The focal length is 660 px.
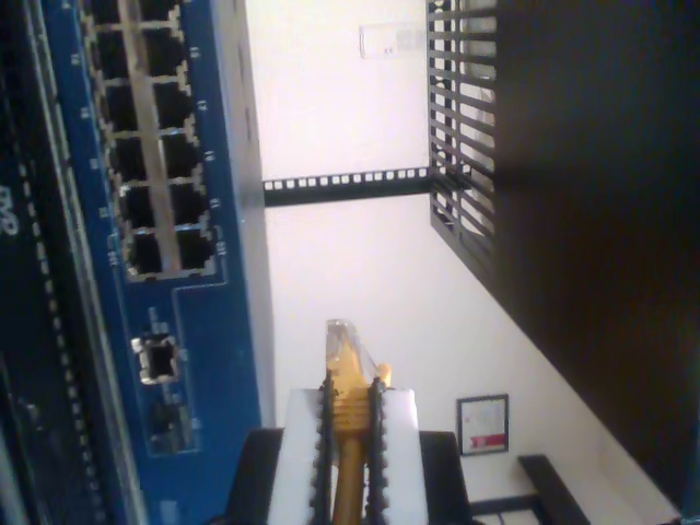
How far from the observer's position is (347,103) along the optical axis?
2.41 meters

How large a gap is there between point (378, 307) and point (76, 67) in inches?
120.24

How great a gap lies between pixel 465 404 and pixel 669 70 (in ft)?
12.33

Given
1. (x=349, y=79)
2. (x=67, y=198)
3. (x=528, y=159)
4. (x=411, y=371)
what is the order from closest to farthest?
1. (x=67, y=198)
2. (x=528, y=159)
3. (x=349, y=79)
4. (x=411, y=371)

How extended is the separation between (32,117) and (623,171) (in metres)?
0.22

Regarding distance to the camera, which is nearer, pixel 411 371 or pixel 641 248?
pixel 641 248

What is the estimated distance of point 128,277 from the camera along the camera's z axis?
203 millimetres

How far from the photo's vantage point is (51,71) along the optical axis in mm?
179

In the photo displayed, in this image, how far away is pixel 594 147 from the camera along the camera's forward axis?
0.991 feet

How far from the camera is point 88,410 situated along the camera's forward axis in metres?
0.21

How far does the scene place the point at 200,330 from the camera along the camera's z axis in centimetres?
21.2

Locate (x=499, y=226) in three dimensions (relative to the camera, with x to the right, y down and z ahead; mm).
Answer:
(94, -22, 444)

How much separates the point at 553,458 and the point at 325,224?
2103mm

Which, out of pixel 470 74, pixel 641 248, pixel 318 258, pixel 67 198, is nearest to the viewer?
pixel 67 198

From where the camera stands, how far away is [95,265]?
199 millimetres

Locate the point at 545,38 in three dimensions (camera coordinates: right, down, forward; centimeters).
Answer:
(9.5, -11.3, 34.2)

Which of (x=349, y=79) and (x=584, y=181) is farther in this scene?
(x=349, y=79)

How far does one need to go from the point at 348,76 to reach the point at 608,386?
7.305 ft

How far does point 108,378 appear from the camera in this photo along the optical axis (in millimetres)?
207

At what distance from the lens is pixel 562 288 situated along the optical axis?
0.35 metres

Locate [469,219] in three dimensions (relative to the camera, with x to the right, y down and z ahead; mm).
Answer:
(86, -31, 515)

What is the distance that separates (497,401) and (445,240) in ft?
11.42

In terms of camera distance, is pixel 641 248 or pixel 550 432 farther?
pixel 550 432
